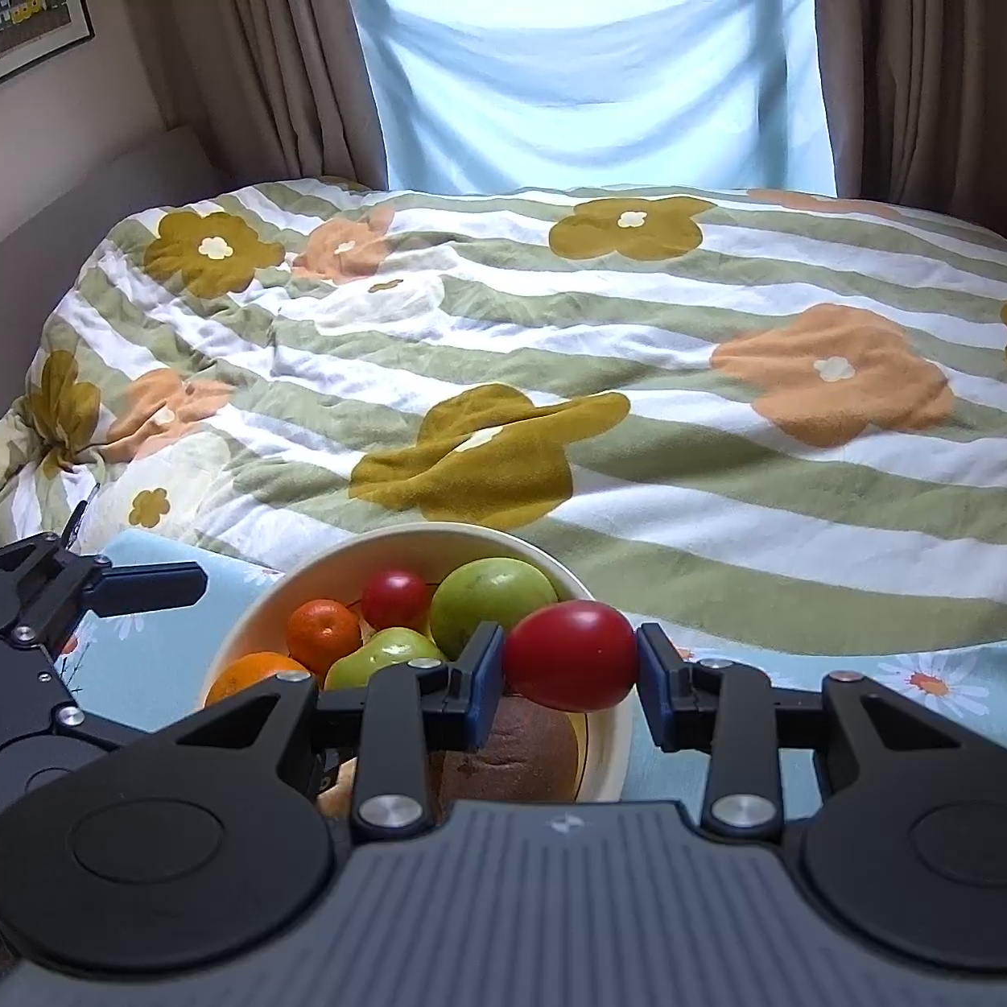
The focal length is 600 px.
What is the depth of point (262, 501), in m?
0.64
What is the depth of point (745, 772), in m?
0.07
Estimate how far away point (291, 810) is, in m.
0.05
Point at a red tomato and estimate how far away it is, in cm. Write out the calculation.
Pixel: (571, 654)
Endpoints: (570, 601), (570, 711)
Span in pixels = 711 − 601 = 110 px
Real span ≈ 2.5 cm
Distance from the camera = focal length × real span / span in pixels = 600 × 2.5 / 110 = 13.6 cm
